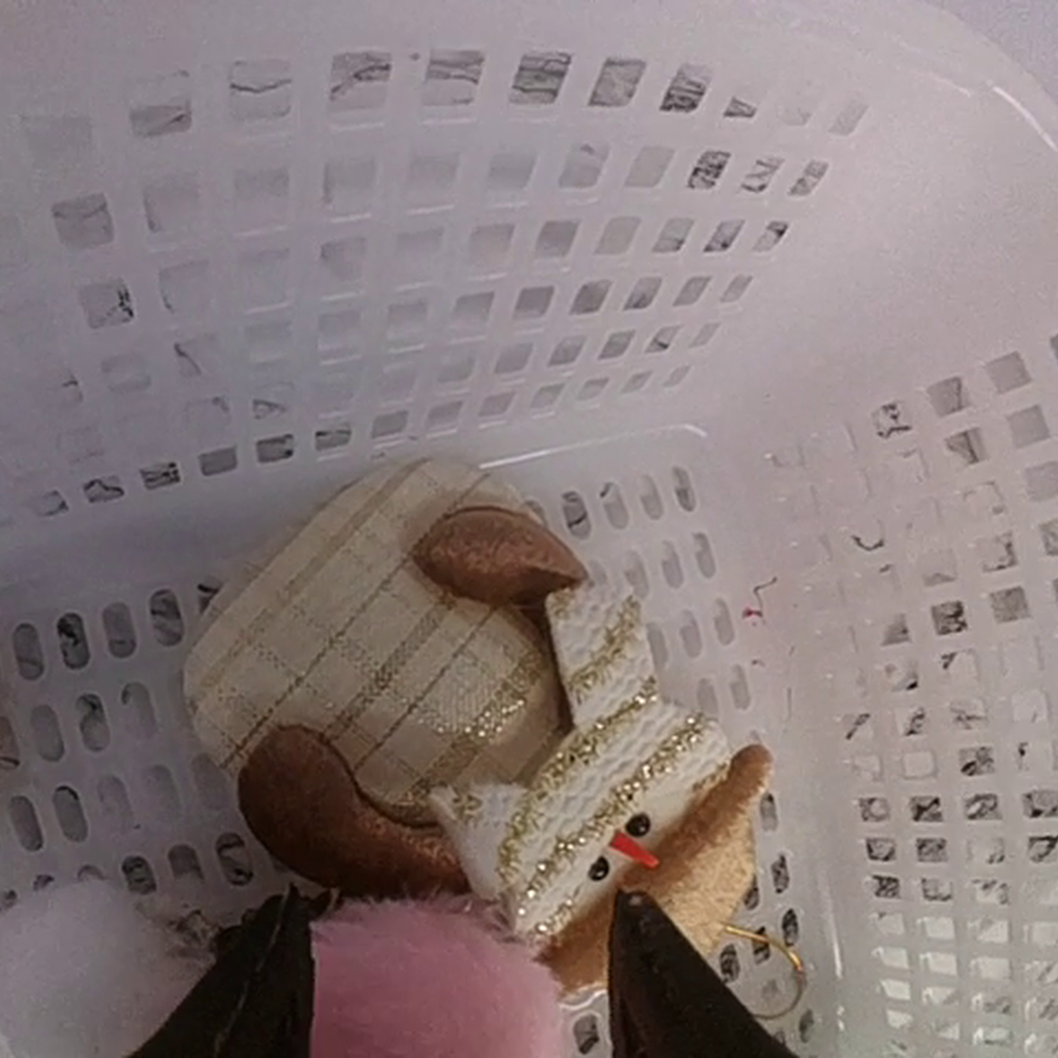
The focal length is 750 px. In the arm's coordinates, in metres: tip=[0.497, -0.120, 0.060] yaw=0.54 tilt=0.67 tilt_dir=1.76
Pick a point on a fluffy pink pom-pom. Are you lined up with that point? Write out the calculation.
Fluffy pink pom-pom: pixel (417, 979)
Spot straight below the gripper: (432, 898)
Gap right in the picture: about -0.004 m
Gap up in the picture: about -0.010 m
Picture right, in the arm's axes = (cos(yaw), sin(yaw)) = (cos(0.54), sin(0.54)) = (0.858, 0.514)
Picture up, in the arm's axes = (-sin(yaw), cos(yaw)) = (-0.514, 0.858)
Move = gap right * picture right + gap up * picture up = -0.004 * (0.858, 0.514) + (-0.010) * (-0.514, 0.858) = (0.002, -0.011) m
Target = tip + move = (0.497, -0.120) + (0.002, -0.011) = (0.499, -0.131) m
Length of the move = sqrt(0.002^2 + (-0.011)^2) = 0.011 m
Lined up (within 0.02 m)? 0.011 < 0.02, so yes
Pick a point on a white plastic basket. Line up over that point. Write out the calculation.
White plastic basket: pixel (770, 281)
Spot straight below the gripper: (432, 898)
Gap right in the picture: about 0.060 m
Gap up in the picture: about 0.105 m
Picture right, in the arm's axes = (cos(yaw), sin(yaw)) = (cos(0.54), sin(0.54)) = (0.858, 0.514)
Picture up, in the arm's axes = (-sin(yaw), cos(yaw)) = (-0.514, 0.858)
Move = gap right * picture right + gap up * picture up = 0.060 * (0.858, 0.514) + 0.105 * (-0.514, 0.858) = (-0.002, 0.121) m
Target = tip + move = (0.497, -0.120) + (-0.002, 0.121) = (0.495, 0.001) m
Length of the move = sqrt((-0.002)^2 + 0.121^2) = 0.121 m
Lined up to begin with (within 0.02 m)? 0.121 >= 0.02, so no
